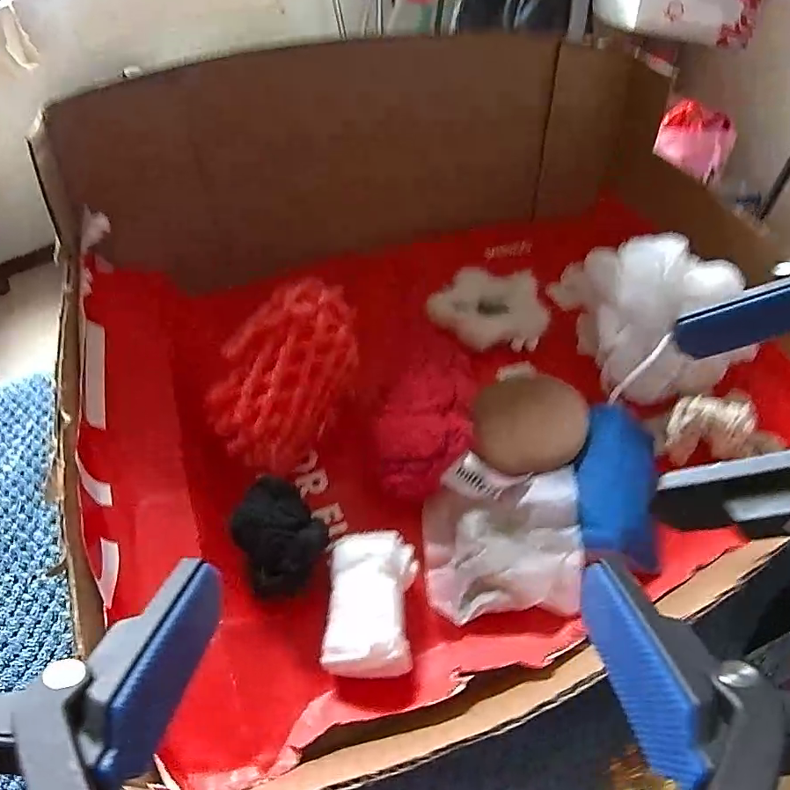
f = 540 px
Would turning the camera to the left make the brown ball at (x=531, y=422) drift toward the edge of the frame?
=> Yes
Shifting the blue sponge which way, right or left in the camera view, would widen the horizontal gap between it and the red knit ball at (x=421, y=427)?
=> Right
